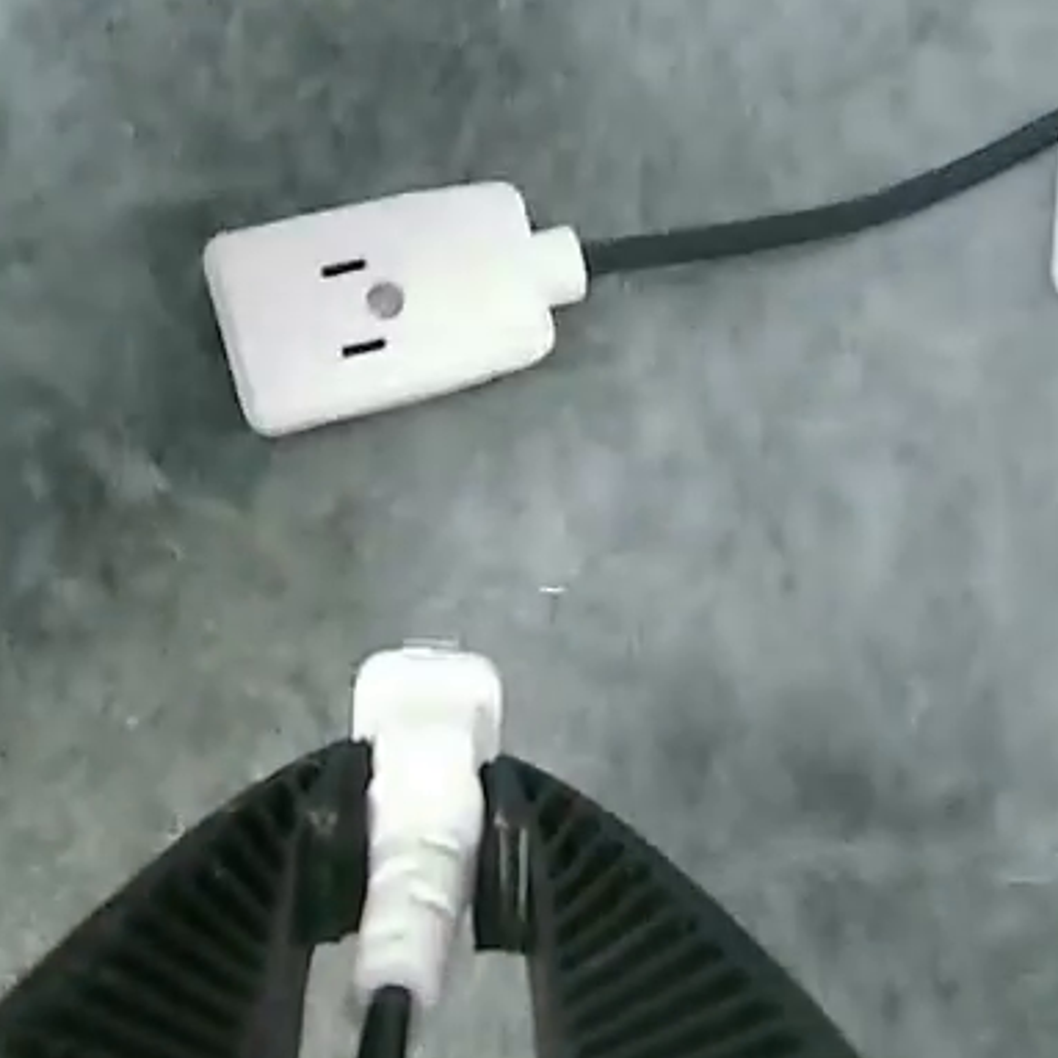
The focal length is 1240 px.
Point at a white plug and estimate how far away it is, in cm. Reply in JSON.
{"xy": [401, 299], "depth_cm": 18.9}
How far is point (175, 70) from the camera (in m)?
0.199
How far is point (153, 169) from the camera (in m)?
0.200
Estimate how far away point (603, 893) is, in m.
0.111
